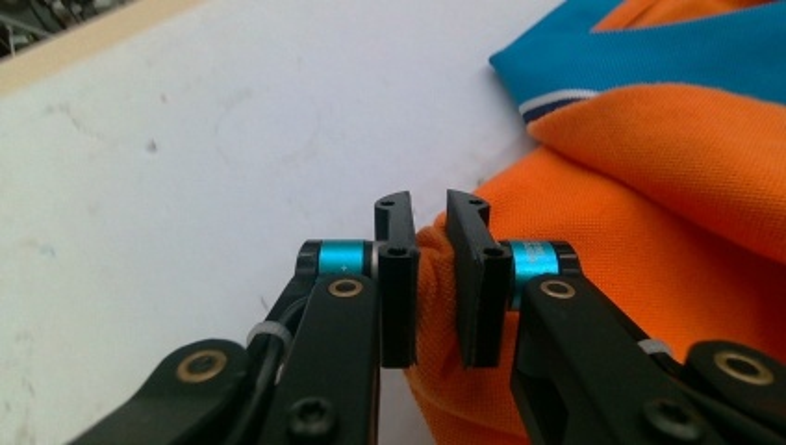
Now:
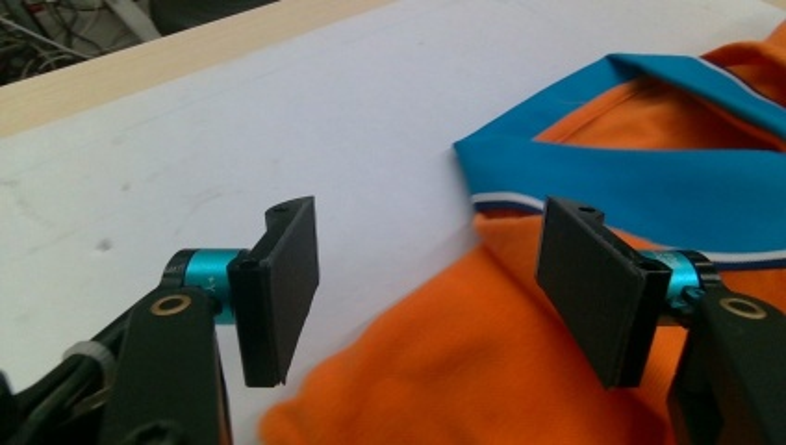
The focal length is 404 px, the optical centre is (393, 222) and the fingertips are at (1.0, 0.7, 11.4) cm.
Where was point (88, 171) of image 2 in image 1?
[128, 90]
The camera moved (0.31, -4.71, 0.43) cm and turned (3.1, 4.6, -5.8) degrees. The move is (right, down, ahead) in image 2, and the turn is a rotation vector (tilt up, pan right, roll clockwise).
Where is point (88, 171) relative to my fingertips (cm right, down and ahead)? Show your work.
Same point in image 1: (128, 90)
Lens distortion: small
With the camera's turn undone = (128, 90) rotated by (-3.1, -4.6, 5.8) degrees = (99, 78)
Disparity in y = 78 - 171 = -93 px
Pixels from centre = 78 - 222 = -144 px
Depth = (focal length * move down - pixels from centre * move ahead) / disparity = (404 * (-4.71) - (-144) * 0.43) / (-93) = (-1902.84 - (-61.92)) / (-93) = -1840.92 / (-93) = 19.8 cm
Right of the camera: about -15.1 cm
Down from the camera: about -2.5 cm
From the fingertips = (right, down, depth) - fingertips = (-15.1, -2.5, 19.8) - (1.0, 0.7, 11.4) = (-16.1, -3.2, 8.4) cm
Would closing now pinch that exact spot? no
